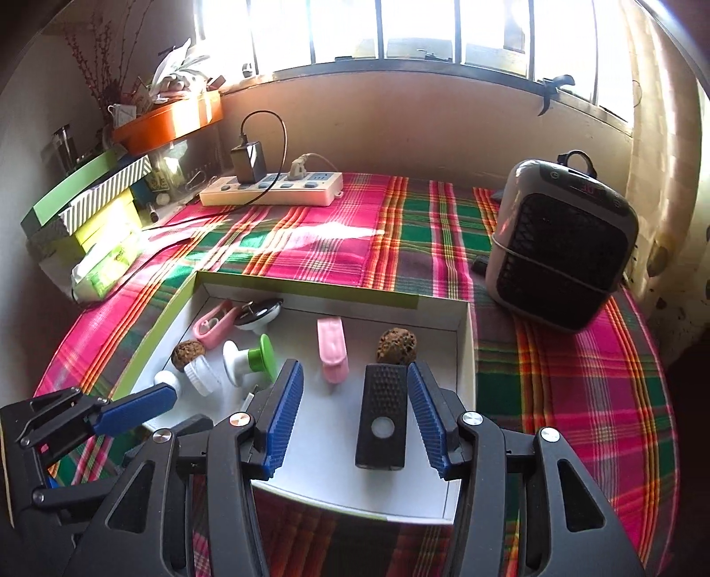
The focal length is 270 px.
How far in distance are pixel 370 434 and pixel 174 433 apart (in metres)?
0.103

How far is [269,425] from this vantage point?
0.247ft

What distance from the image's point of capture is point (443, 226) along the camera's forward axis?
0.322m

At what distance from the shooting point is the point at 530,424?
14.6 centimetres

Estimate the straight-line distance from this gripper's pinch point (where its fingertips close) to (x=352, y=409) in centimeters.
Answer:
5.4

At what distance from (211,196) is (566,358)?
0.539 m

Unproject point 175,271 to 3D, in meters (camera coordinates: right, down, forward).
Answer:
(-0.222, -0.033, 0.289)

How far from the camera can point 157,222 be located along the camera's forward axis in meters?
0.412

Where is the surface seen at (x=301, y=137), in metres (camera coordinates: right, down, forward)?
(-0.108, -0.334, 0.494)

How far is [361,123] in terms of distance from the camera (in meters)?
0.446

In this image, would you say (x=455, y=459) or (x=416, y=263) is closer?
(x=455, y=459)

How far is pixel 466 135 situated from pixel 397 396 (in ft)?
1.528

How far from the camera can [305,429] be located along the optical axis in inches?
6.32

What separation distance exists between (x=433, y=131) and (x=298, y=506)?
1.792 ft

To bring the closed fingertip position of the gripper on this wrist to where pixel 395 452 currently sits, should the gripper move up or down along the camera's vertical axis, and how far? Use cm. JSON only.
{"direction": "down", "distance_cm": 4.6}

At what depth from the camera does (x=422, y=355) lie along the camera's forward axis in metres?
0.194

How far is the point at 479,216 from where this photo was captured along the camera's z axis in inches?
13.40

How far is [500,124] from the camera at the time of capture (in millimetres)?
359

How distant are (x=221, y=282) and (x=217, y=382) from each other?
0.098 metres

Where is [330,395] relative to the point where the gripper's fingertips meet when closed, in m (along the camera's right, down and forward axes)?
(-0.016, 0.030, 0.048)

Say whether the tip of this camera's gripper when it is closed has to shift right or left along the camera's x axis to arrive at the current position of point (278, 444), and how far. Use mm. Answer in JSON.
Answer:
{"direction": "left", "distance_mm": 25}

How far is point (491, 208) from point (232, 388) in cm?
40.0

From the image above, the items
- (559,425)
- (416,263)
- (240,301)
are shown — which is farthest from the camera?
(416,263)

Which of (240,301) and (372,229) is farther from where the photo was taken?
(372,229)

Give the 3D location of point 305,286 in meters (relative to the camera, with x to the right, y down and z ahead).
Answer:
(-0.036, -0.009, 0.207)

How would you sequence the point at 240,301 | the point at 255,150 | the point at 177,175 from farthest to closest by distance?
the point at 177,175
the point at 255,150
the point at 240,301

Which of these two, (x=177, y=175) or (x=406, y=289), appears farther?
(x=177, y=175)
